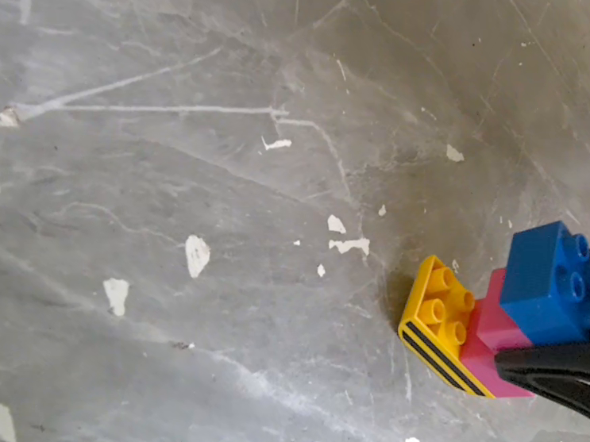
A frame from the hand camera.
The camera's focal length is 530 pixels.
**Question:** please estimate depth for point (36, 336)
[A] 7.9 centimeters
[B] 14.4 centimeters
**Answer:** [B] 14.4 centimeters

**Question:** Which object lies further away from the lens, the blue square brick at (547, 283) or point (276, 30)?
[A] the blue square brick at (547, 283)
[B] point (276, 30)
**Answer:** [B] point (276, 30)

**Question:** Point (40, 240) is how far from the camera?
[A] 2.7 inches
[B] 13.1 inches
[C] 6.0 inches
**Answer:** [C] 6.0 inches

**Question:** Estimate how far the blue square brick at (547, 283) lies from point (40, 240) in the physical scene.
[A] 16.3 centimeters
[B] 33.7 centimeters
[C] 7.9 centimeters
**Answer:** [A] 16.3 centimeters

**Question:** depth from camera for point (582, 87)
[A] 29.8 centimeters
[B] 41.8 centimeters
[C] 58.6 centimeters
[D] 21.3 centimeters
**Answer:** [B] 41.8 centimeters

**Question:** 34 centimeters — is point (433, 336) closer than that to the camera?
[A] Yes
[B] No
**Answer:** [A] Yes

